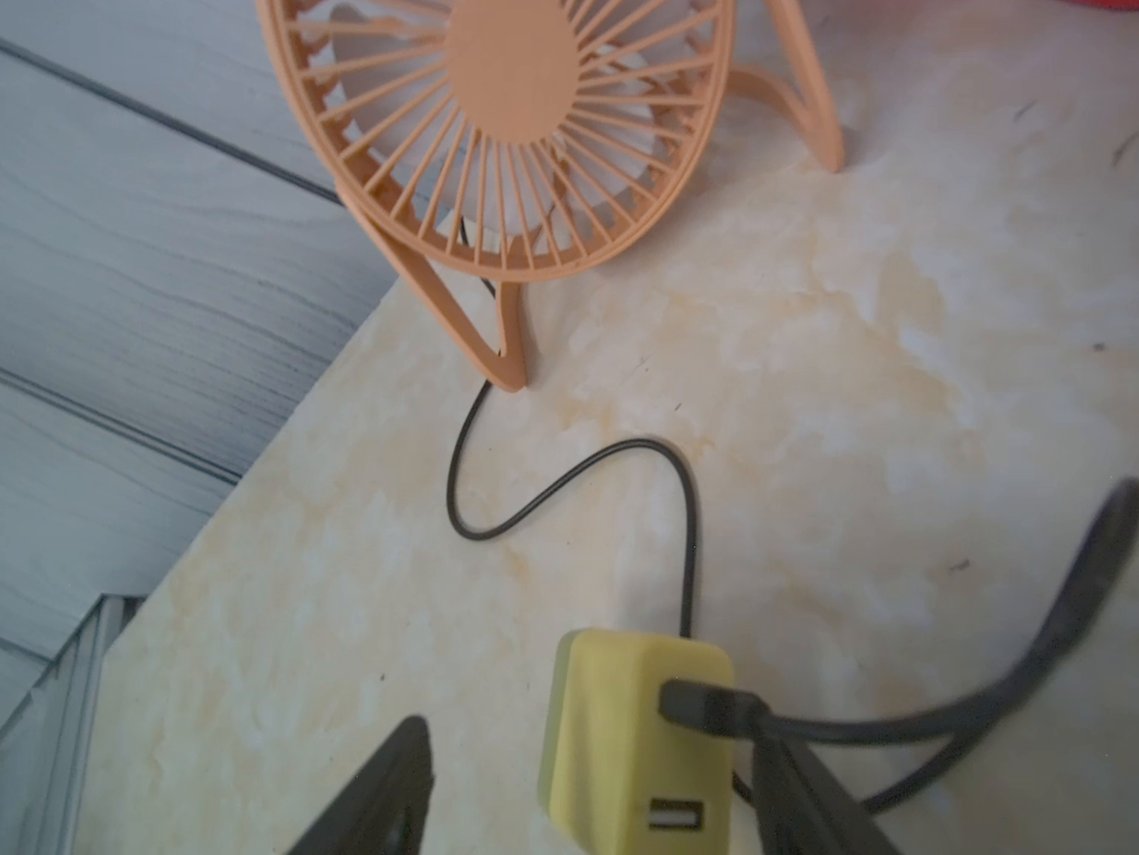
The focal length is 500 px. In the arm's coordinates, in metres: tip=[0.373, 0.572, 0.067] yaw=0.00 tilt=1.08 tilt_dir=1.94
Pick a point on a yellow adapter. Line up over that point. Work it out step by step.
Yellow adapter: pixel (635, 738)
Spot straight below the gripper: (694, 715)
Gap right in the image ≈ 0.010 m (measured in the arm's xy plane; from this camera angle, the point appears left of the landing spot)
Gap up in the image ≈ -0.003 m
Image right, in the arm's axes = (cos(yaw), sin(yaw)) = (cos(0.00), sin(0.00)) = (1.000, 0.000)
Image up, in the arm's axes = (-sin(yaw), cos(yaw)) = (0.000, 1.000)
Move = gap right × image right + gap up × image up = 0.010 × (1.000, 0.000) + (-0.003) × (0.000, 1.000) = (0.010, -0.003) m
Target = tip + move = (0.373, 0.572) + (0.010, -0.003) = (0.383, 0.569) m
Distance to move = √(0.010² + (-0.003)²) = 0.010 m
Already lined up (within 0.02 m)? 0.010 < 0.02, so yes
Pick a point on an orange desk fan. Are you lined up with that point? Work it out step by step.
Orange desk fan: pixel (499, 110)
Spot straight below the gripper: (694, 715)
Gap right in the image ≈ -0.010 m
Gap up in the image ≈ 0.136 m
Image right, in the arm's axes = (cos(yaw), sin(yaw)) = (cos(0.00), sin(0.00)) = (1.000, 0.000)
Image up, in the arm's axes = (-sin(yaw), cos(yaw)) = (0.000, 1.000)
Move = gap right × image right + gap up × image up = -0.010 × (1.000, 0.000) + 0.136 × (0.000, 1.000) = (-0.010, 0.136) m
Target = tip + move = (0.373, 0.572) + (-0.010, 0.136) = (0.363, 0.708) m
Distance to move = √((-0.010)² + 0.136²) = 0.136 m
Lined up (within 0.02 m)? 0.136 ≥ 0.02, so no
